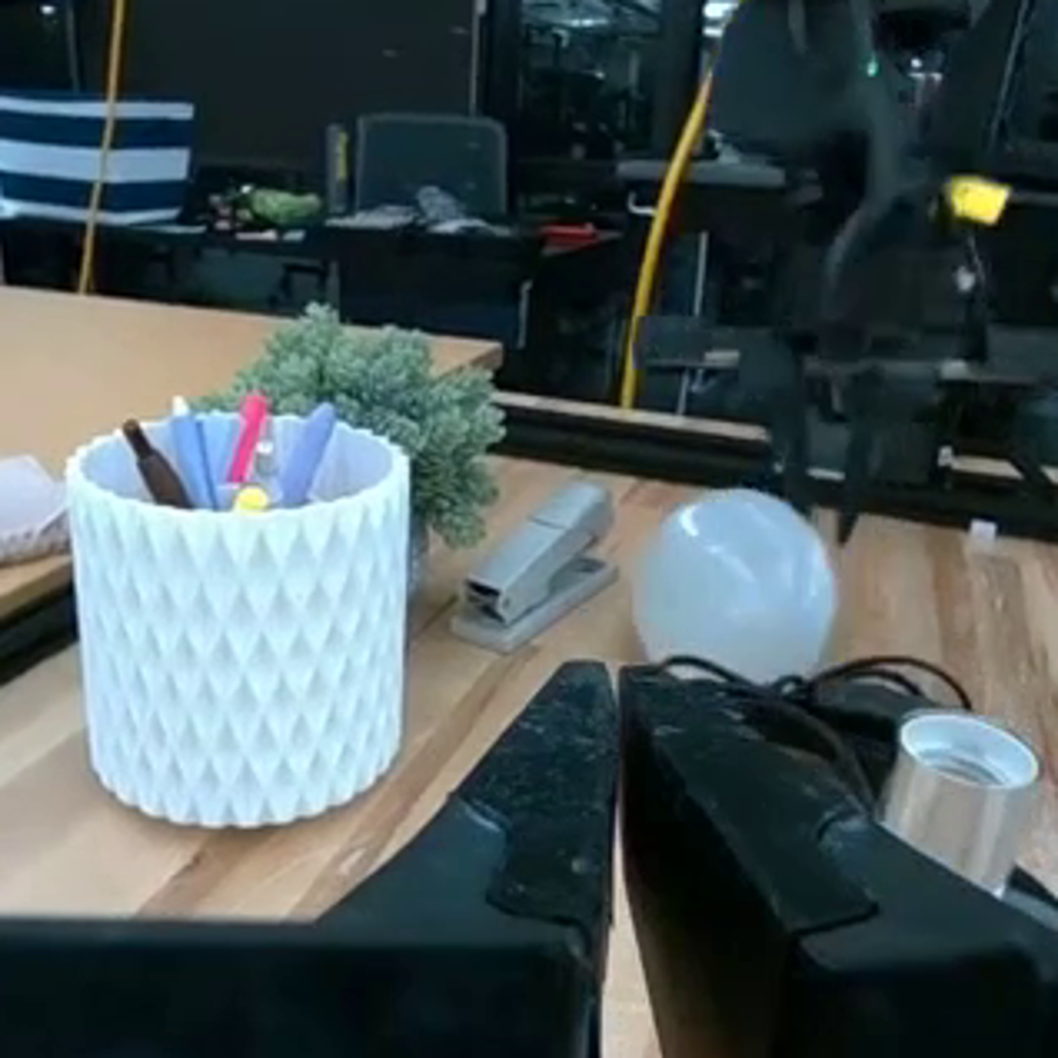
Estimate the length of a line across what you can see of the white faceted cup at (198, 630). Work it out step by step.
Real size ≈ 11.0 cm
Edges: (80, 636), (403, 622)
Apparent size = √((403 - 80)² + (636 - 622)²) = 323 px
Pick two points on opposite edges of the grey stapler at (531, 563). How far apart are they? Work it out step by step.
Real size ≈ 5.1 cm
Edges: (508, 536), (571, 609)
Apparent size = √((571 - 508)² + (609 - 536)²) = 96 px
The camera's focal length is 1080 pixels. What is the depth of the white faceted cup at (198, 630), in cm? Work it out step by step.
Depth = focal length × real size / apparent size = 1080 × 11.0 / 323 = 36.8 cm
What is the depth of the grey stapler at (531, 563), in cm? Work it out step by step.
Depth = focal length × real size / apparent size = 1080 × 5.1 / 96 = 57.4 cm
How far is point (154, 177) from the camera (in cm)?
229.7
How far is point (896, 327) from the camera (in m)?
0.426
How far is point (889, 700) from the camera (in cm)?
45.8
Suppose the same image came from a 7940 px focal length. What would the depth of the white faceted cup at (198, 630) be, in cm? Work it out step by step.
Depth = focal length × real size / apparent size = 7940 × 11.0 / 323 = 270.4 cm
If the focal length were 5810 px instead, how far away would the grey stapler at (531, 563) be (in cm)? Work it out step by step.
Depth = focal length × real size / apparent size = 5810 × 5.1 / 96 = 308.7 cm
